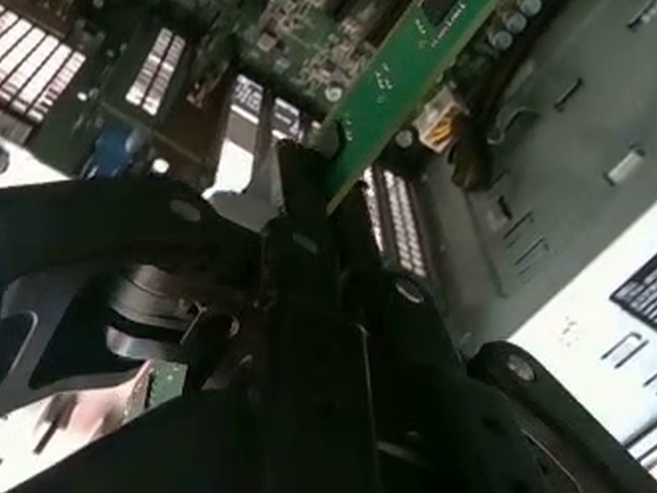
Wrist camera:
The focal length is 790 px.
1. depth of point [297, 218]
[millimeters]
137 mm.
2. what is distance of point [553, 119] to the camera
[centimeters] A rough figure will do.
31 cm.
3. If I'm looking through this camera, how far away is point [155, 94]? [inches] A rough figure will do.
11 in.
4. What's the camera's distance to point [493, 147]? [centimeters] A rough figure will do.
34 cm.
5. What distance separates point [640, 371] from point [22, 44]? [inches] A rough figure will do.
10 in.
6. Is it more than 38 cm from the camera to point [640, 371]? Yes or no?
No.
